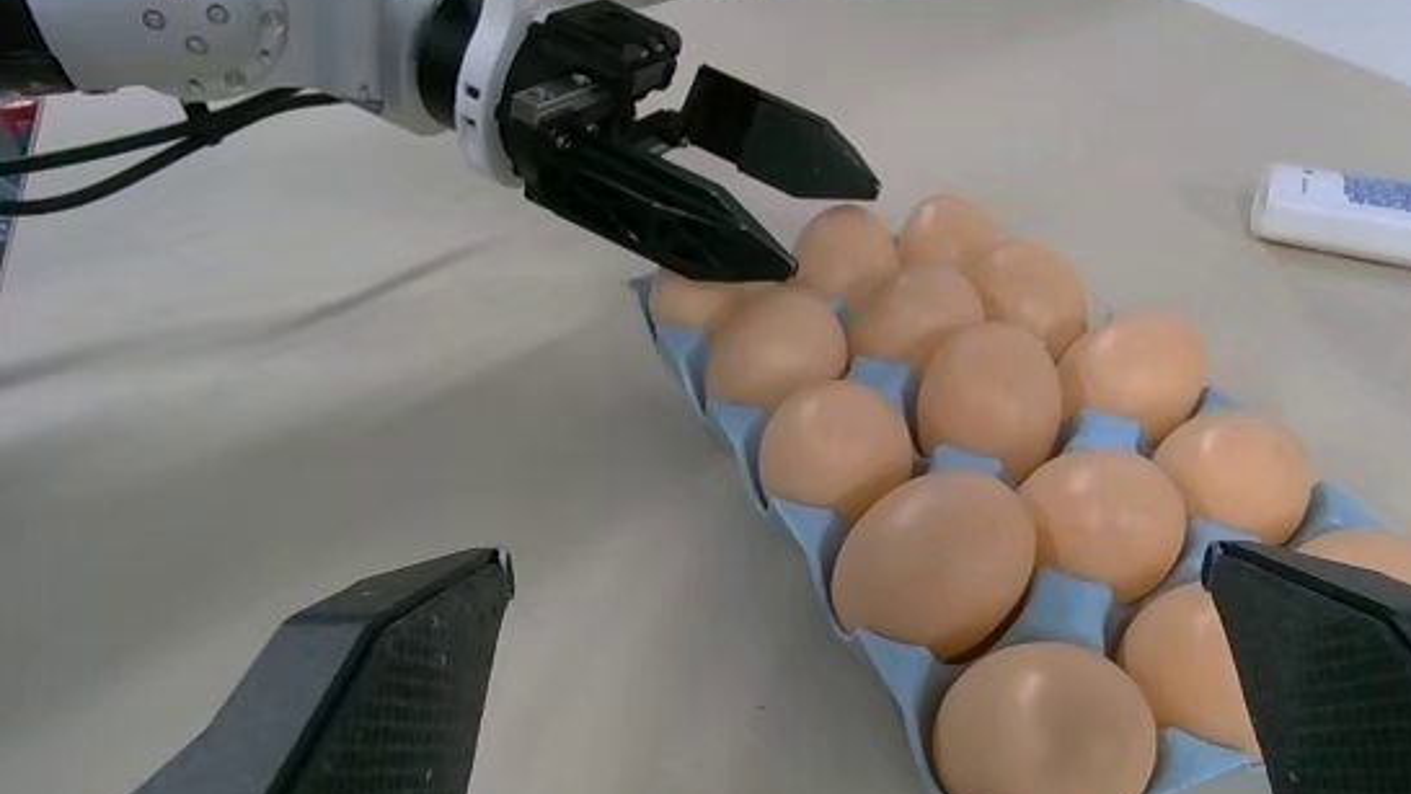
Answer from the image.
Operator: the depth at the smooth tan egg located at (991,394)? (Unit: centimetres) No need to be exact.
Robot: 29
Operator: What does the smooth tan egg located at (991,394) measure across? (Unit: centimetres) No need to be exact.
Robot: 4
